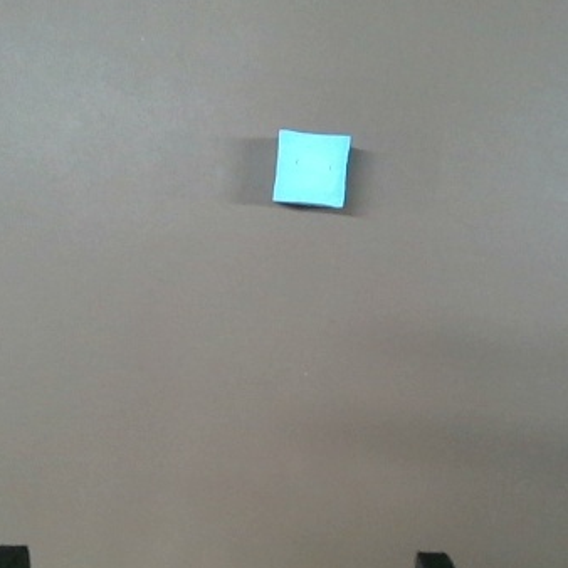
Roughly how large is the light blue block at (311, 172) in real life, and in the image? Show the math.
Real span ~ 5.9 cm
Endpoints: (308, 204), (315, 133)
Span in pixels = sqrt((315 - 308)**2 + (204 - 133)**2) = 71 px
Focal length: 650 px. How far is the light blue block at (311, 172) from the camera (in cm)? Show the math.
Distance = focal length * real span / span in pixels = 650 * 5.9 / 71 = 54.0 cm
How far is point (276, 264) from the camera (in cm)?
62.7
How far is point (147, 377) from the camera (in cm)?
65.2
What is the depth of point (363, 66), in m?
0.588
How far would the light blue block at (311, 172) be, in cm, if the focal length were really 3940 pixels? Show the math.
Distance = focal length * real span / span in pixels = 3940 * 5.9 / 71 = 327.4 cm
